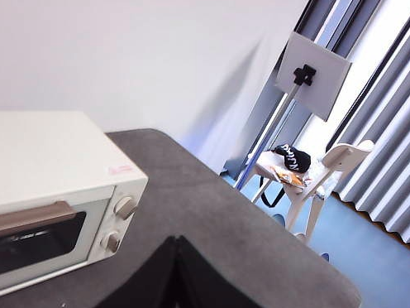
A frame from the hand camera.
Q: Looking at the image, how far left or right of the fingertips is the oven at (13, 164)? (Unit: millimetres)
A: left: 209
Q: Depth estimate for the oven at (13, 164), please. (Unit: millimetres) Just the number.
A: 483
